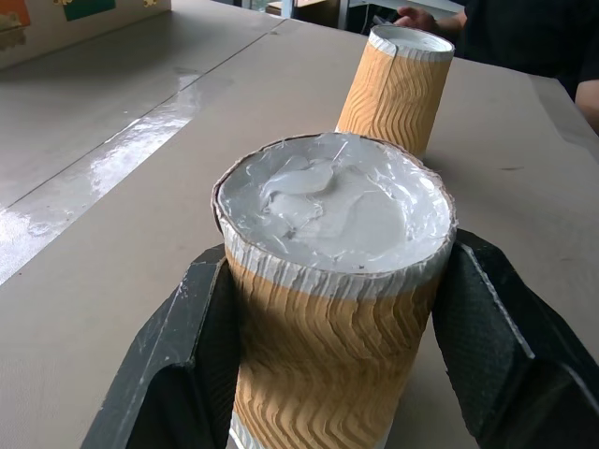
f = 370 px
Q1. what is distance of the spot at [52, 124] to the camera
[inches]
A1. 10 in.

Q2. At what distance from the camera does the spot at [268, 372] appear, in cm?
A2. 8 cm from the camera.

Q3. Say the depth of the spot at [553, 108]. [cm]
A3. Roughly 41 cm.

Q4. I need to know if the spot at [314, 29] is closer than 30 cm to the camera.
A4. no

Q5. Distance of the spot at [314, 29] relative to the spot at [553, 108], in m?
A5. 0.33 m or so.

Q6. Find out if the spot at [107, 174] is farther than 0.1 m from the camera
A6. yes

